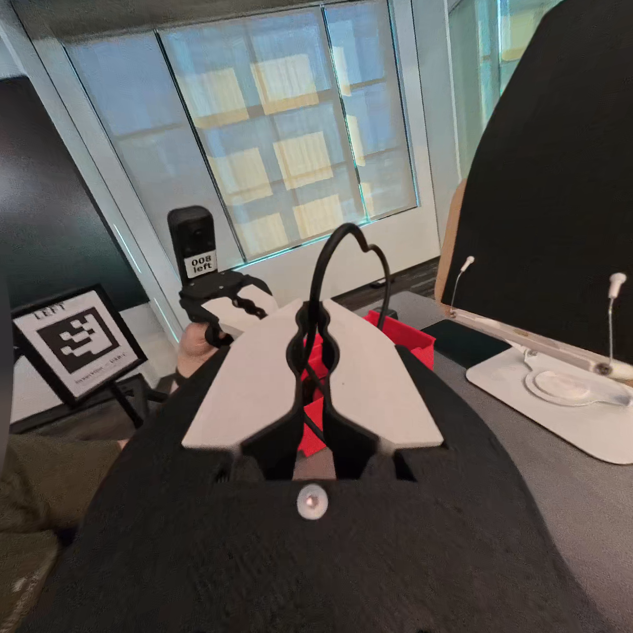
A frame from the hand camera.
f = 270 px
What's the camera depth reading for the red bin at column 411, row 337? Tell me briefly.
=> 0.51 metres, roughly.
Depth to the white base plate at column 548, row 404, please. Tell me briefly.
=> Maybe 0.39 metres.
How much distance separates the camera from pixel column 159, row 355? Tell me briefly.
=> Looks like 2.69 metres.
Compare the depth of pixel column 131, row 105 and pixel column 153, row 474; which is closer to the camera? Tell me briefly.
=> Pixel column 153, row 474, by the look of it.
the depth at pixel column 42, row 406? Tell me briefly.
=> 2.24 metres, roughly.
